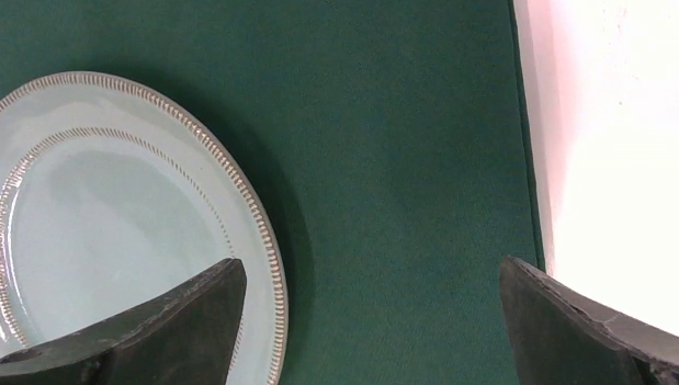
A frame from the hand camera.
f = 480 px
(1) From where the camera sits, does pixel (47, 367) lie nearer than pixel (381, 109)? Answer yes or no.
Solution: yes
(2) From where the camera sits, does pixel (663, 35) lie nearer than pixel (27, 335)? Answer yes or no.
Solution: yes
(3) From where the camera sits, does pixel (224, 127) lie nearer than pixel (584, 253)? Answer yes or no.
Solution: no
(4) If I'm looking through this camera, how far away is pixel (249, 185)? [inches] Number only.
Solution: 9
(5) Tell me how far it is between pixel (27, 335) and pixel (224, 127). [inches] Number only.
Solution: 7
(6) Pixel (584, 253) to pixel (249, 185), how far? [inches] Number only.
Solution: 6
